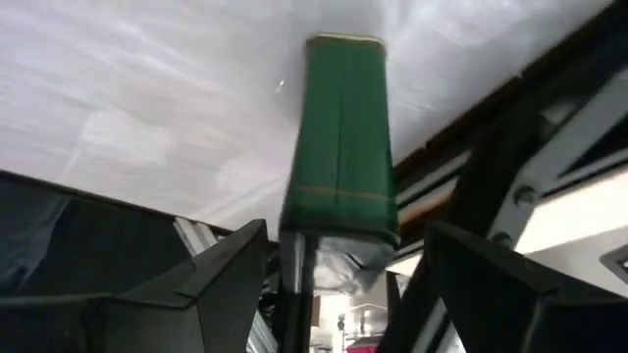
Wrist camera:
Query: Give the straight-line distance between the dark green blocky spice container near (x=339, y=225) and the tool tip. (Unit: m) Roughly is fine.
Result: 0.03
